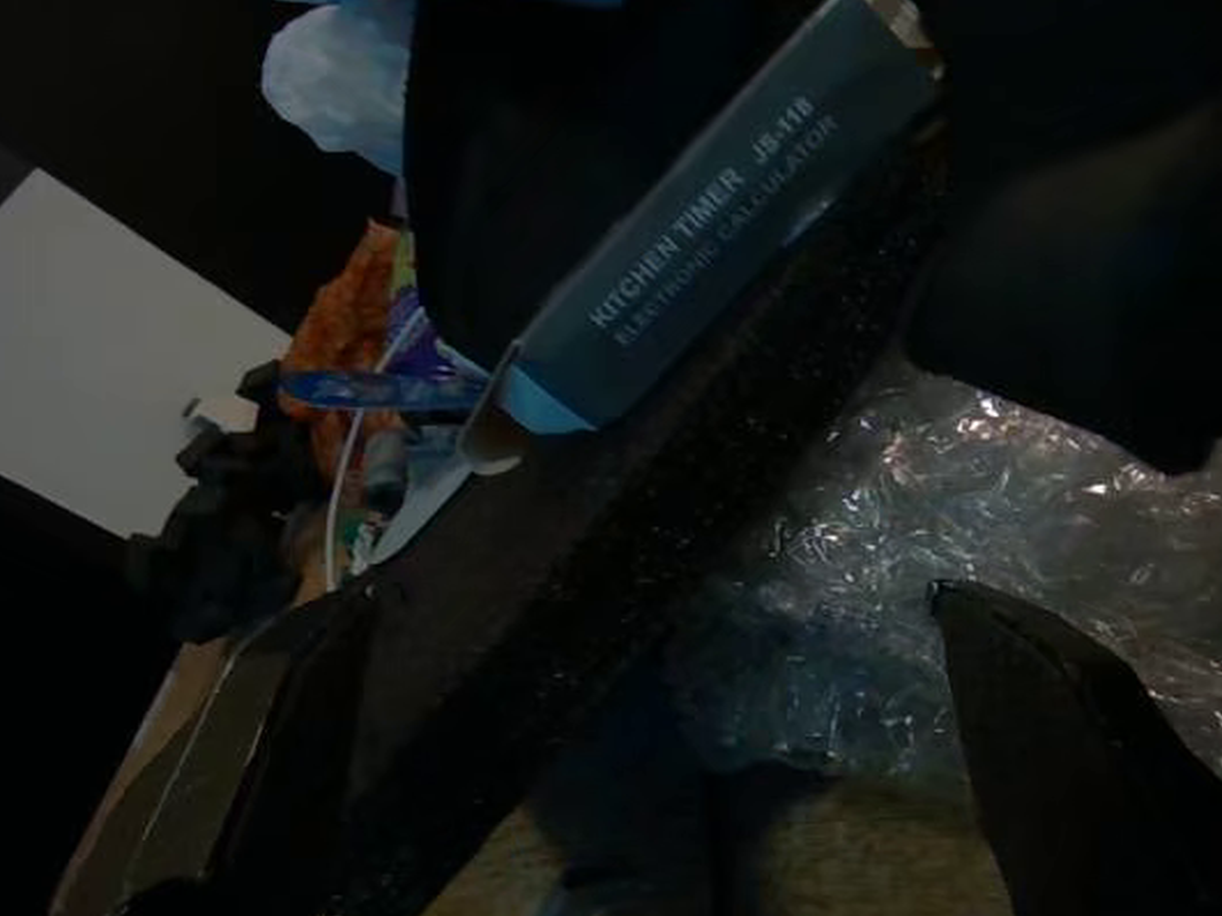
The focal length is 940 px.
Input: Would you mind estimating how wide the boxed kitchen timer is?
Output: 2.1 cm
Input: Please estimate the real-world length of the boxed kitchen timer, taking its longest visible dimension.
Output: 9.4 cm
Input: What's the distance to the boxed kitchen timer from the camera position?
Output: 15.3 cm
